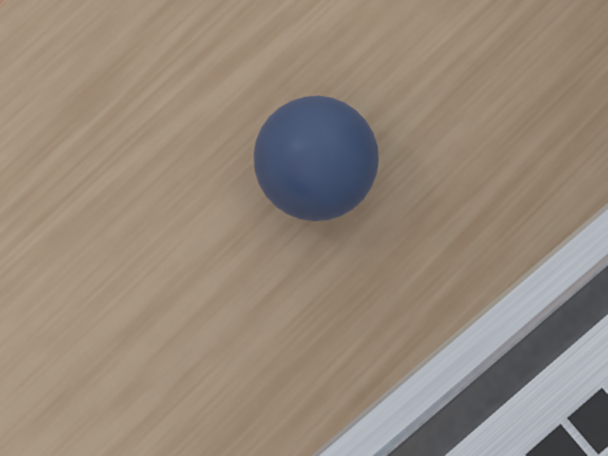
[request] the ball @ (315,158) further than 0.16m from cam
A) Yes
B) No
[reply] A
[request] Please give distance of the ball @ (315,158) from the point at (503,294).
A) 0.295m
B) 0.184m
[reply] B
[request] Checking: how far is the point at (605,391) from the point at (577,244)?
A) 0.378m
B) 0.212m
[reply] B
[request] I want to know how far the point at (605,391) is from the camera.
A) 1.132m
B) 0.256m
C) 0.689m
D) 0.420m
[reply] D
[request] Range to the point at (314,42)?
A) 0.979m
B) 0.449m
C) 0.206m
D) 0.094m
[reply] B
